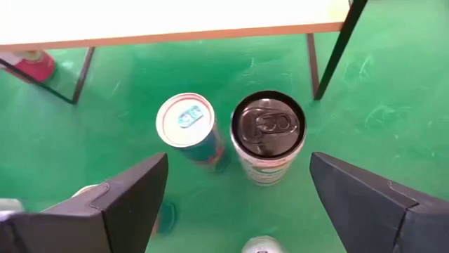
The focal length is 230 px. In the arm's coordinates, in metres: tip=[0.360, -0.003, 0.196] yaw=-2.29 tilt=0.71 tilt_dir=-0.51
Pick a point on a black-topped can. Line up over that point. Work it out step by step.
Black-topped can: pixel (267, 130)
Where the gripper would land: (260, 191)
Offset right in the picture: about 0.011 m
Offset up in the picture: about 0.034 m
Picture right, in the arm's axes = (cos(yaw), sin(yaw)) = (cos(-2.29), sin(-2.29)) = (-0.659, -0.752)
Picture up, in the arm's axes = (-sin(yaw), cos(yaw)) = (0.752, -0.659)
Move = offset right * picture right + offset up * picture up = 0.011 * (-0.659, -0.752) + 0.034 * (0.752, -0.659) = (0.018, -0.031) m
New position = tip + move = (0.360, -0.003) + (0.018, -0.031) = (0.378, -0.034) m
Length of the move = sqrt(0.018^2 + (-0.031)^2) = 0.036 m
Lined up before moving (within 0.02 m)? 0.036 >= 0.02, so no
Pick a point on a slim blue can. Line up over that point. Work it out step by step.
Slim blue can: pixel (187, 126)
Where the gripper would land: (260, 191)
Offset right in the picture: about -0.056 m
Offset up in the picture: about 0.048 m
Picture right, in the arm's axes = (cos(yaw), sin(yaw)) = (cos(-2.29), sin(-2.29)) = (-0.659, -0.752)
Picture up, in the arm's axes = (-sin(yaw), cos(yaw)) = (0.752, -0.659)
Move = offset right * picture right + offset up * picture up = -0.056 * (-0.659, -0.752) + 0.048 * (0.752, -0.659) = (0.073, 0.010) m
New position = tip + move = (0.360, -0.003) + (0.073, 0.010) = (0.433, 0.007) m
Length of the move = sqrt(0.073^2 + 0.010^2) = 0.074 m
Lined up before moving (within 0.02 m)? 0.074 >= 0.02, so no
